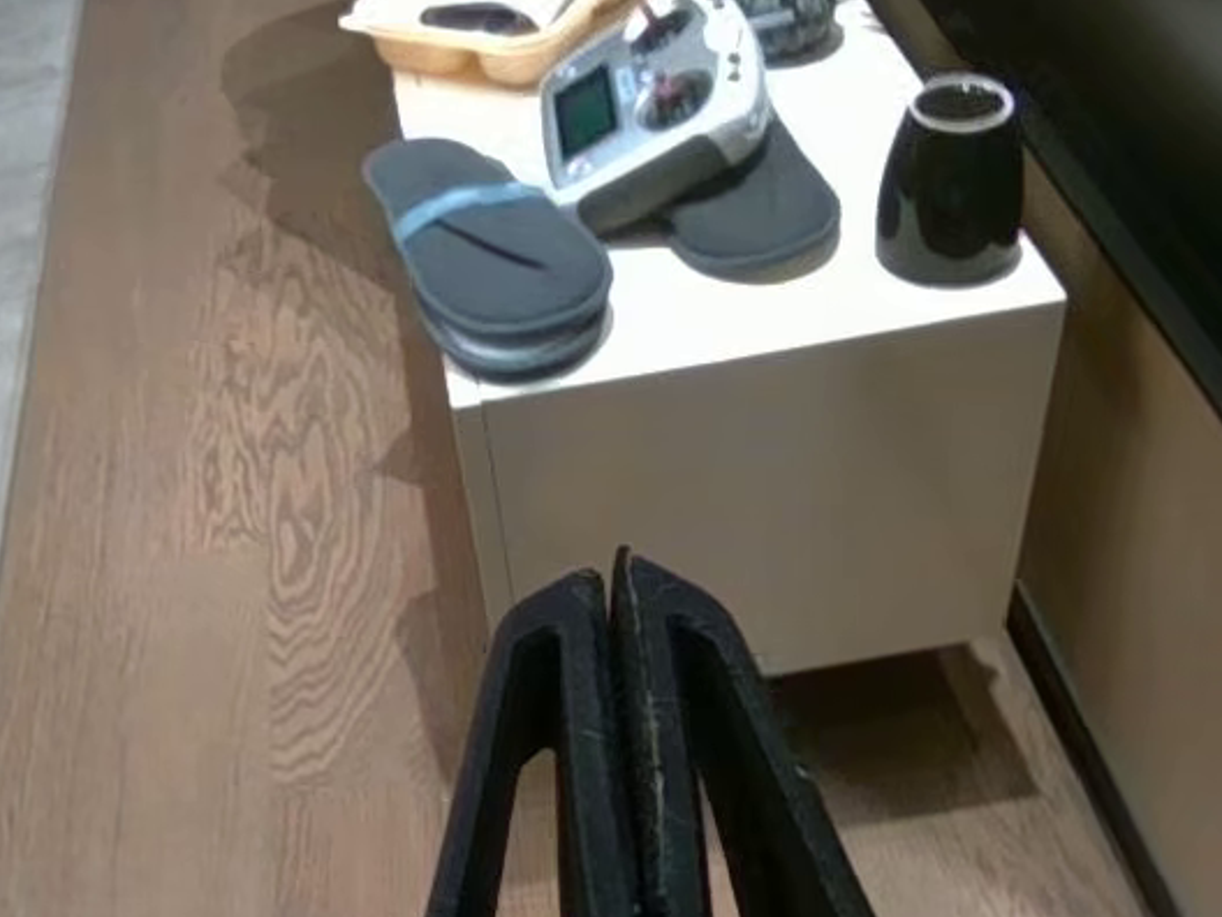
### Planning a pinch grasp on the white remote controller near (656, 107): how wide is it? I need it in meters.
0.154 meters

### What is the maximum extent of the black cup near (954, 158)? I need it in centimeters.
12.6 centimeters

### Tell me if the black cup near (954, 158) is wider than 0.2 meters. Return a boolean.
false

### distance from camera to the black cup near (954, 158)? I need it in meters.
0.899 meters

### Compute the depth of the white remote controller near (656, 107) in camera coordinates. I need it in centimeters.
98.8 centimeters

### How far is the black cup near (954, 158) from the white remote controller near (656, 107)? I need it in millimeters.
203 millimeters

